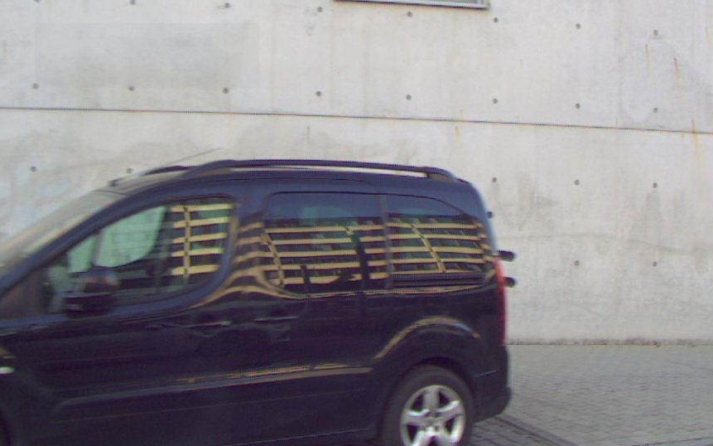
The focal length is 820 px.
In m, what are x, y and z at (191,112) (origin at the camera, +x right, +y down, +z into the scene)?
(-2.07, -1.32, 10.14)

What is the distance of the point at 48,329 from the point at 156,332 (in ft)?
1.84

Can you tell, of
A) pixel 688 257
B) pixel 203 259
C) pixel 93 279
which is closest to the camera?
pixel 93 279

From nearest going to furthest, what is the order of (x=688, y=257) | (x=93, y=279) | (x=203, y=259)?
1. (x=93, y=279)
2. (x=203, y=259)
3. (x=688, y=257)

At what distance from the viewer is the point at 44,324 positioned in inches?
157

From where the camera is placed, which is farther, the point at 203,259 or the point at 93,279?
the point at 203,259

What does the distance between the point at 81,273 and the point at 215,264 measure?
735mm

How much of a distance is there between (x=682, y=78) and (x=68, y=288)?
9.84 metres

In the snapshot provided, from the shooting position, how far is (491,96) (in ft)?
35.2

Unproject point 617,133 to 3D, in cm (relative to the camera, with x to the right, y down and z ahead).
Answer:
(353, -116, 1112)

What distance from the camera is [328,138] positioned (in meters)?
10.4

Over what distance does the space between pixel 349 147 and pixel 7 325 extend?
22.2ft

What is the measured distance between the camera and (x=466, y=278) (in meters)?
4.97

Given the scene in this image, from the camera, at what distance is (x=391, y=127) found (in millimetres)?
10471

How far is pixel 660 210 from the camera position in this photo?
11293 mm

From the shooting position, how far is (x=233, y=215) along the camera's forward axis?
14.2 ft

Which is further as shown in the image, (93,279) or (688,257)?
(688,257)

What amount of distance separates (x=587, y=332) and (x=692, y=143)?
297 cm

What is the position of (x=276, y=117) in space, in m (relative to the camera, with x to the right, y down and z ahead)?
(-1.02, -1.28, 10.24)

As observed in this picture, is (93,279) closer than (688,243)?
Yes

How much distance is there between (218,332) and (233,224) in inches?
22.6

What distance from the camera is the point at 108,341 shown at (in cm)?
407

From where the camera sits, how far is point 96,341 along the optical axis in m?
4.04
